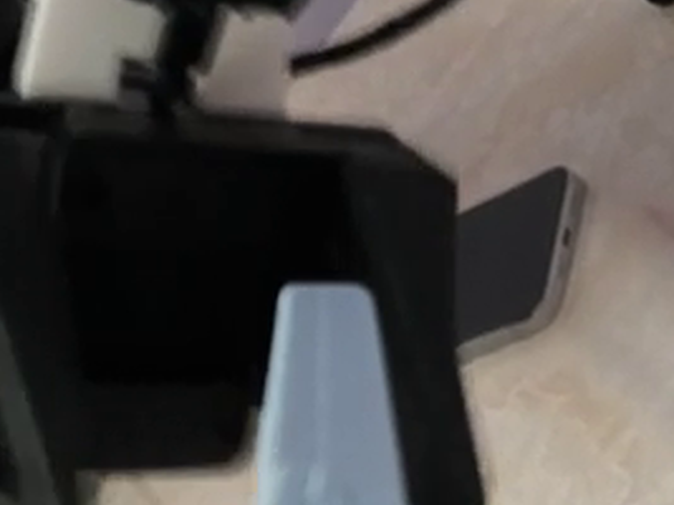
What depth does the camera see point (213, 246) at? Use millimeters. 228 mm from the camera.
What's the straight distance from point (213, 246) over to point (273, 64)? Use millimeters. It's about 47 mm.
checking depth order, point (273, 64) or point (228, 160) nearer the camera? point (228, 160)
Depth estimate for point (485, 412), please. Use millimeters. Close to 427 mm.
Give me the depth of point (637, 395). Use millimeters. Estimated at 370 mm.
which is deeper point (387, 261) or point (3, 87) Point (3, 87), I'd say.
